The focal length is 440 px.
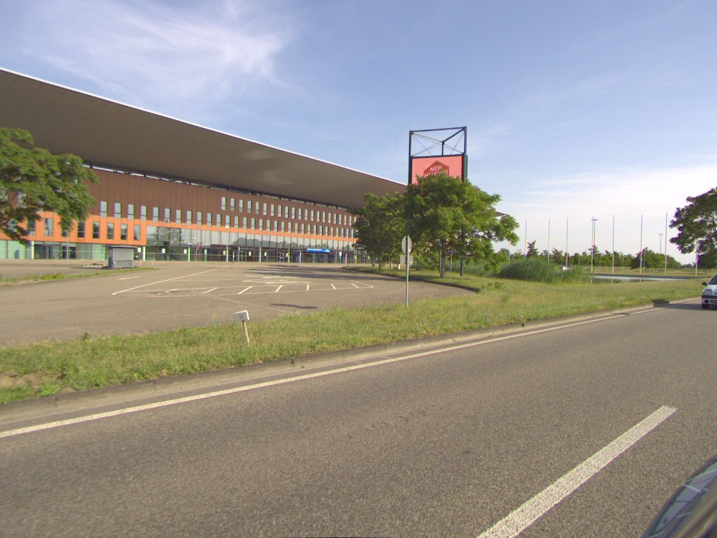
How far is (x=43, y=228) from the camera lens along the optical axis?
241ft

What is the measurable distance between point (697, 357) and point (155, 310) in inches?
506

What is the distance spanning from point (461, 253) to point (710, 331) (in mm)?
33069

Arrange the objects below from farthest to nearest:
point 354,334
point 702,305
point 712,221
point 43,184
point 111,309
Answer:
point 712,221, point 43,184, point 702,305, point 111,309, point 354,334

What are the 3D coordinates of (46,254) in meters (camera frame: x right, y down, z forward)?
(-52.92, -2.33, 73.24)

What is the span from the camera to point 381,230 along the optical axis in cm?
6400

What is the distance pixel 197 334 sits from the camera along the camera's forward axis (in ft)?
27.3

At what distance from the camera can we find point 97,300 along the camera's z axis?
49.4 feet

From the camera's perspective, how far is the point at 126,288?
19284 mm

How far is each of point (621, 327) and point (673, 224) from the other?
64.2m

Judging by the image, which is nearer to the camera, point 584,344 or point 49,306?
point 584,344

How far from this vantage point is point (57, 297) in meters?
15.7

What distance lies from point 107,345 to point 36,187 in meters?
21.6

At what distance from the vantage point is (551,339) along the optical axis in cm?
938

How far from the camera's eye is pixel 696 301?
2064 centimetres

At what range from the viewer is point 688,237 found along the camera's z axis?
60.0m

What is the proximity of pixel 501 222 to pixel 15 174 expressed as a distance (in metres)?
34.6

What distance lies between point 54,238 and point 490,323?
8520 centimetres

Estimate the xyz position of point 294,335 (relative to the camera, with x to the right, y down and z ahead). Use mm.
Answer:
(-1260, 1257, 8695)

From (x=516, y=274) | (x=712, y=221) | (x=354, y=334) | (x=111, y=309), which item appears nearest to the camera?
(x=354, y=334)

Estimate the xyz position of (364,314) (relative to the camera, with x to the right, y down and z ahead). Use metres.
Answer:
(0.18, 1.23, 12.57)

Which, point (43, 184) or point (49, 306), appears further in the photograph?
point (43, 184)

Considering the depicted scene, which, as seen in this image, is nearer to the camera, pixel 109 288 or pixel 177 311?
pixel 177 311
